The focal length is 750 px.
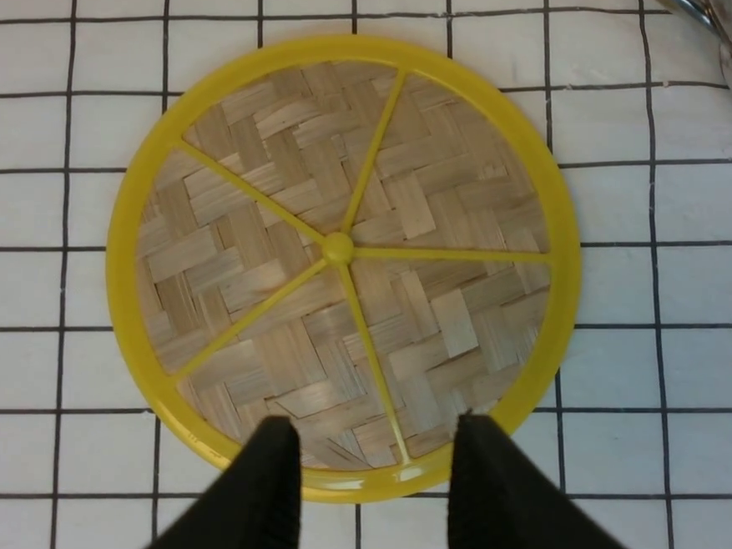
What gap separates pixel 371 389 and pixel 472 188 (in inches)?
4.01

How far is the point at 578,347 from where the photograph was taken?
356 mm

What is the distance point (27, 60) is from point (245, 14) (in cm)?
11.2

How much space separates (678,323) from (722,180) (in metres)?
0.073

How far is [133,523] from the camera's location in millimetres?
348

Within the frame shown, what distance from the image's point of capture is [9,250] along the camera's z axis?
366 millimetres

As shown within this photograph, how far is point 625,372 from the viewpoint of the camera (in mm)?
354

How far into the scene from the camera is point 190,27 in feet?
1.249

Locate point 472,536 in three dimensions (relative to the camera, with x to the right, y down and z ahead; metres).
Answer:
(0.014, 0.034, 0.099)

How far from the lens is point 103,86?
14.84 inches

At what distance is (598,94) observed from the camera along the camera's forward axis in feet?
1.221

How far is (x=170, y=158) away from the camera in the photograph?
0.351 meters

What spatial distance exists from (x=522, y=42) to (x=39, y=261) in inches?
10.23

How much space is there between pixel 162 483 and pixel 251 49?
21.6 centimetres

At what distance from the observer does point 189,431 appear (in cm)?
33.4

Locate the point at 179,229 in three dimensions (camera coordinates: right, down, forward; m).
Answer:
(-0.085, -0.020, 0.343)

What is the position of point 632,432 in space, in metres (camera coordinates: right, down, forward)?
(0.123, 0.073, 0.351)

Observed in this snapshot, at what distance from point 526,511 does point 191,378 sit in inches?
10.58
